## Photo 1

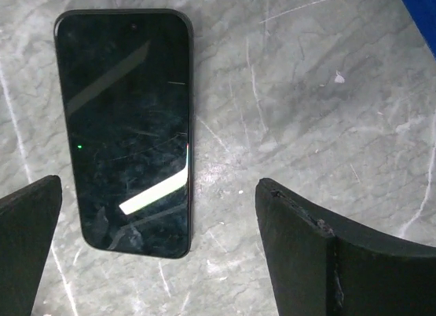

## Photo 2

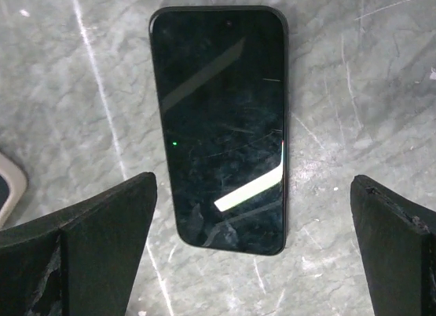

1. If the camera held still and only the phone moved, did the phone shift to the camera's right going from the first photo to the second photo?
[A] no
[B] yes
B
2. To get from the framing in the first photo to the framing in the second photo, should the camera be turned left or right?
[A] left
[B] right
A
